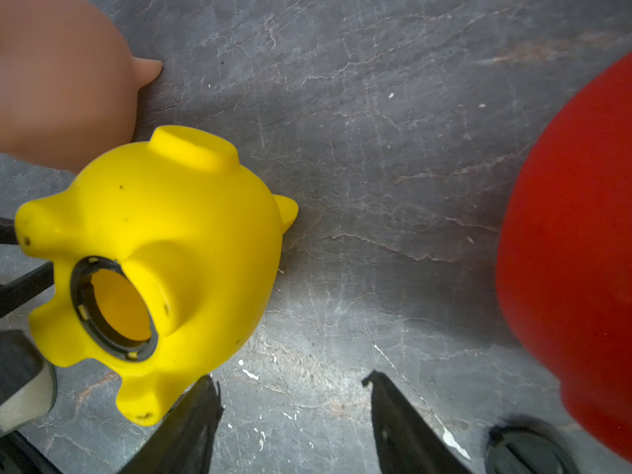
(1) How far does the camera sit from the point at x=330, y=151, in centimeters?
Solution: 17 centimeters
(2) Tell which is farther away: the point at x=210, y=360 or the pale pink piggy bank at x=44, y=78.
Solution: The pale pink piggy bank at x=44, y=78
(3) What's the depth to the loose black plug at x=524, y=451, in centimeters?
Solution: 14 centimeters
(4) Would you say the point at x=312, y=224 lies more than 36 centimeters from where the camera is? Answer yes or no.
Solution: No
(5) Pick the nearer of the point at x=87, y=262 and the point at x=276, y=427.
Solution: The point at x=87, y=262
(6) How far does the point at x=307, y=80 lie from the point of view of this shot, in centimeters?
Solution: 18 centimeters
